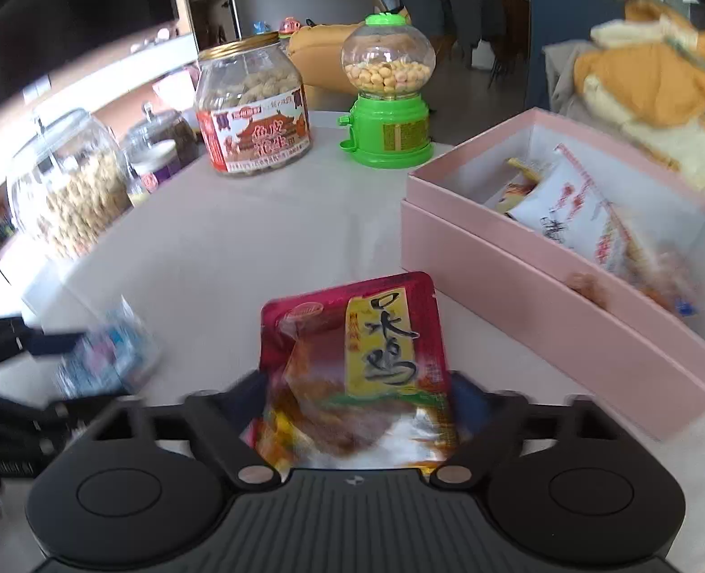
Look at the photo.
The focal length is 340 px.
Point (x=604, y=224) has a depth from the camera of 17 centimetres.
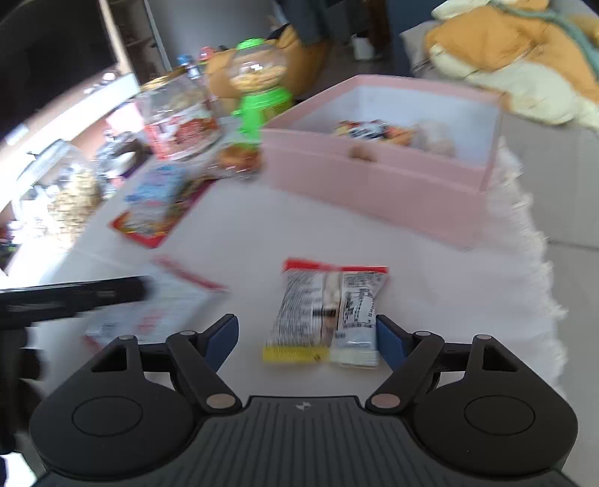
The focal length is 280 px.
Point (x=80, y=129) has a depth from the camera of 138 centimetres.
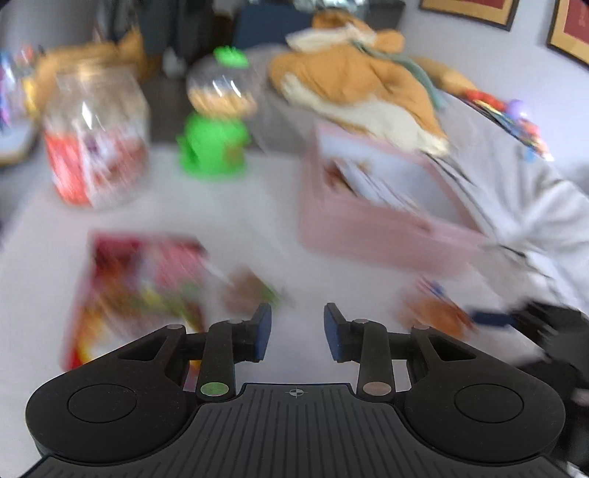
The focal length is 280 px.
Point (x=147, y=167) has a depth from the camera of 29 centimetres.
